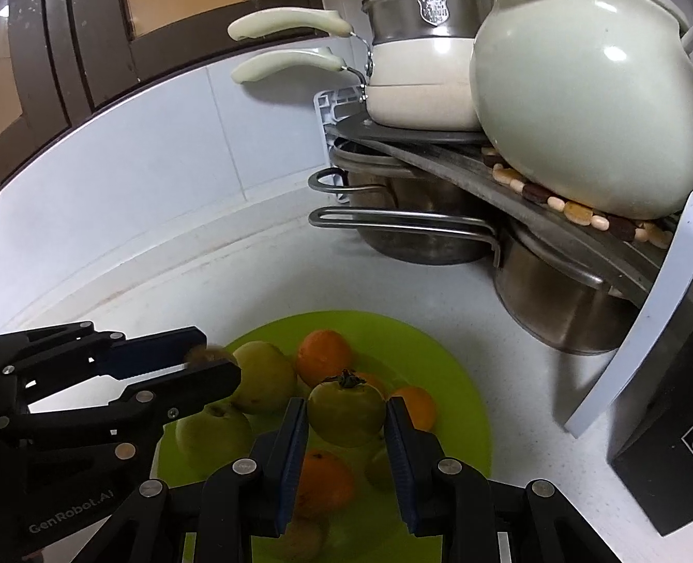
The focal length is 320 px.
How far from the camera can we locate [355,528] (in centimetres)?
13.6

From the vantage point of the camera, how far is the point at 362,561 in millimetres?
117

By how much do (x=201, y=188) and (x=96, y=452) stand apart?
1.257 ft

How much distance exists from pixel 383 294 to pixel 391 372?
3.75 inches

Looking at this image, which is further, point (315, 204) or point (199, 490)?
point (315, 204)

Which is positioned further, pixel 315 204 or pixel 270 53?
pixel 315 204

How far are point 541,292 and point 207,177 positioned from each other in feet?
1.30

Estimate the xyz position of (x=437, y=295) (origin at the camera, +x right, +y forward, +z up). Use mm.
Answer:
(83, 283, -12)

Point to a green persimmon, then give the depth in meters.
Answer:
[347, 412], 0.103 meters

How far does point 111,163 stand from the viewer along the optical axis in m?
0.31

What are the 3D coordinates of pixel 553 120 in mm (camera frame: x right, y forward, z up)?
(89, 105, 74)

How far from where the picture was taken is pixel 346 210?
280mm

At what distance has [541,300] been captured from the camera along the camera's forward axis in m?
0.21

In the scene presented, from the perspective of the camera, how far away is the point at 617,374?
10.4cm

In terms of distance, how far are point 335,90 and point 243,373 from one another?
33.4 centimetres

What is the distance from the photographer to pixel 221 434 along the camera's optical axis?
15.5 centimetres

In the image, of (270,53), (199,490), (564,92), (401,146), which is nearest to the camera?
(199,490)

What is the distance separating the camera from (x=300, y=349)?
20.8cm
